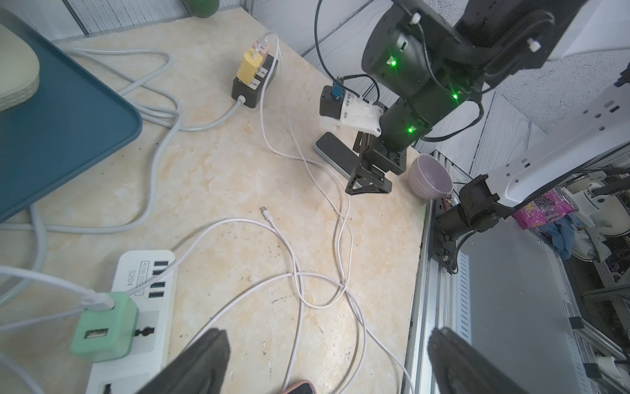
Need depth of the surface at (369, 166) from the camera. Around 30.7cm.
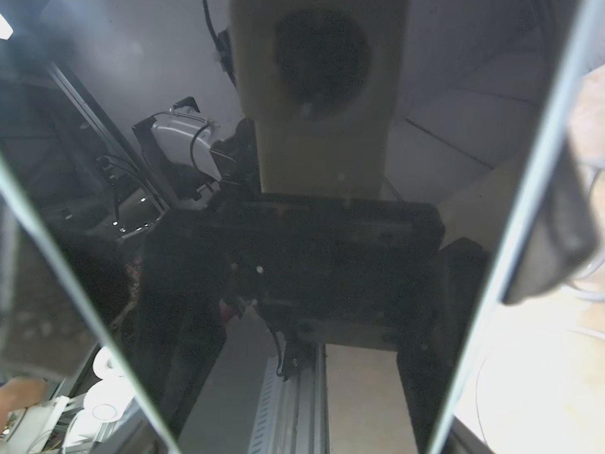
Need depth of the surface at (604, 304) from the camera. Around 23.9cm.
